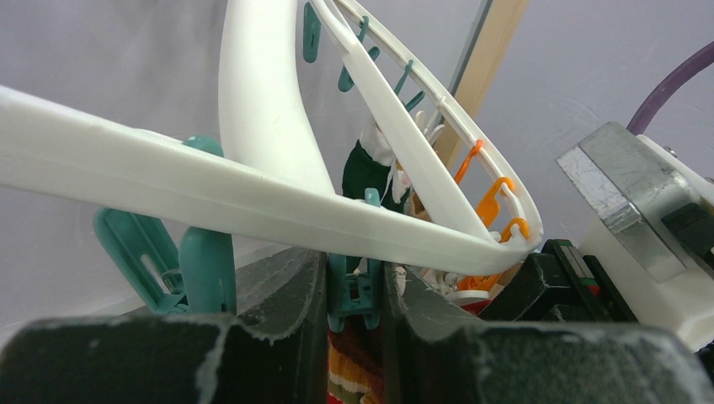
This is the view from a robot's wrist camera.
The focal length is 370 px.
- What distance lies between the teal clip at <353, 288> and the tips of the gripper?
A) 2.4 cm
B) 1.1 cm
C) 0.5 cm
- A) 2.4 cm
